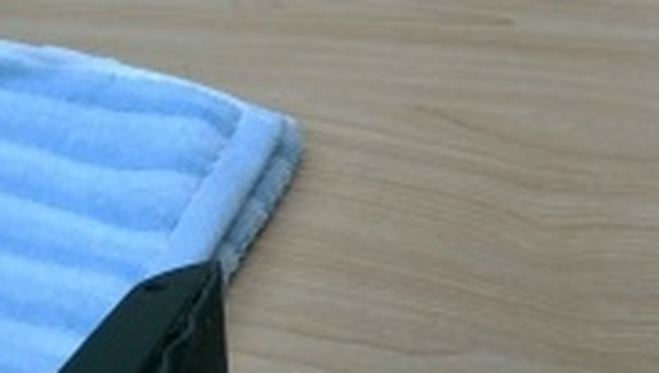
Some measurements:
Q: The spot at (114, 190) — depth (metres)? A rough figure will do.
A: 0.23
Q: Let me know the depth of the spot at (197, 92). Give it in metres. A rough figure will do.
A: 0.24
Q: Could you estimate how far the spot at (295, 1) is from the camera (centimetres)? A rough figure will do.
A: 32
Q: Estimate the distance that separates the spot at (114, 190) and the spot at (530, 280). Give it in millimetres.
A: 118
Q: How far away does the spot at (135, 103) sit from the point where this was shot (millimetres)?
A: 242
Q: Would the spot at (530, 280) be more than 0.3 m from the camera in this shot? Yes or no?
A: no
